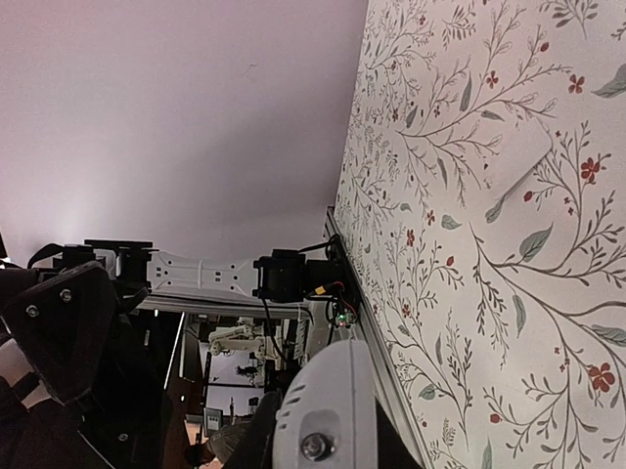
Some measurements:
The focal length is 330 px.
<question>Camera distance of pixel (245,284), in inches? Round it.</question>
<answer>21</answer>
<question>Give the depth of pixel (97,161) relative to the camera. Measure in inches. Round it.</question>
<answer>25</answer>
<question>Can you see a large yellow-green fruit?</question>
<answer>No.</answer>
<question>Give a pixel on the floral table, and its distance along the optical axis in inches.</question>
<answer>(509,294), 7in</answer>
